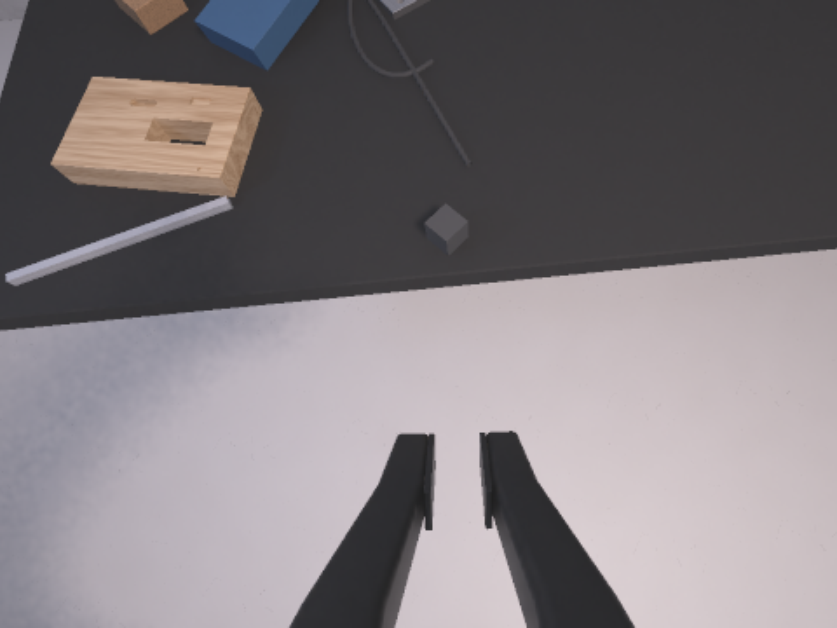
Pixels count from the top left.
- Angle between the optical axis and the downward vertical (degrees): 22 degrees
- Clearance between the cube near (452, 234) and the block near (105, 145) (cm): 19.8 centimetres
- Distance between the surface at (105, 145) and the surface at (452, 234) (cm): 35.1 centimetres
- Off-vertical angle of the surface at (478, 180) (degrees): 90 degrees
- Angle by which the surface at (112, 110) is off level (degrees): 0 degrees
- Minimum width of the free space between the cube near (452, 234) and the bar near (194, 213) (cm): 19.5 centimetres
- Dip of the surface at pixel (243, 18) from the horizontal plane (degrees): 9 degrees
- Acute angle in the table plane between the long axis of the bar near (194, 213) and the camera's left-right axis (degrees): 21 degrees
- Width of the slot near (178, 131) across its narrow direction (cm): 2.8 centimetres
